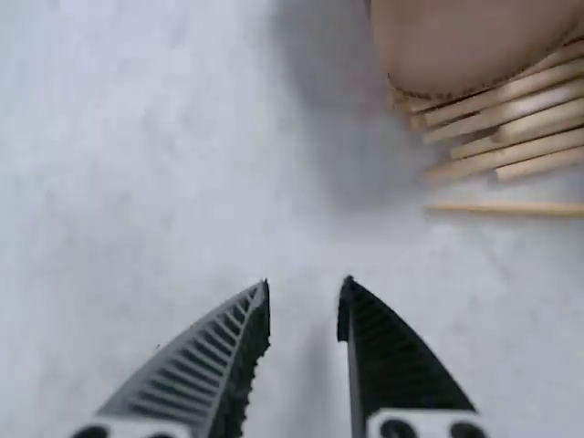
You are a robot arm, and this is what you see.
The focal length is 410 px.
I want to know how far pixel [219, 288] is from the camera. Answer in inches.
6.0 inches
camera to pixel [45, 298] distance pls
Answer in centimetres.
16.6 centimetres
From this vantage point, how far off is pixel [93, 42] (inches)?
7.5 inches
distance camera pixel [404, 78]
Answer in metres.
0.136 metres
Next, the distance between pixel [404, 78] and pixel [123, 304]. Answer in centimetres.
13.1 centimetres
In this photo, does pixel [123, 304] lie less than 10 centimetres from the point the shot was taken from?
no
